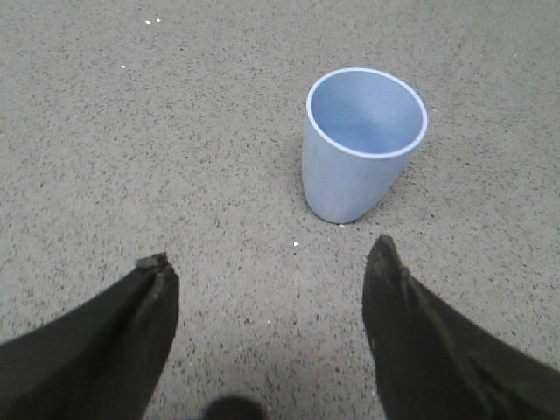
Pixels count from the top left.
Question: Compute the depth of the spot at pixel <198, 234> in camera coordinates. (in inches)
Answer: 13in.

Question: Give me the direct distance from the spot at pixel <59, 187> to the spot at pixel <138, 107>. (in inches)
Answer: 4in.

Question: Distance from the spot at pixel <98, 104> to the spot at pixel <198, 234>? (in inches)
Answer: 7in.

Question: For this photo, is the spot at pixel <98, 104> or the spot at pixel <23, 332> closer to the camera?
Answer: The spot at pixel <23, 332>.

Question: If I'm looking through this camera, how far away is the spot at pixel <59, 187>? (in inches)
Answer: 14in.

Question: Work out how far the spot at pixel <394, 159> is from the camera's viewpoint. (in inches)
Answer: 10in.

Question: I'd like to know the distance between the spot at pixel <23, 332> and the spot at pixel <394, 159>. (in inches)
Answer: 10in.

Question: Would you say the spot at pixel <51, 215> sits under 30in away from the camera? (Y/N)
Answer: Y.

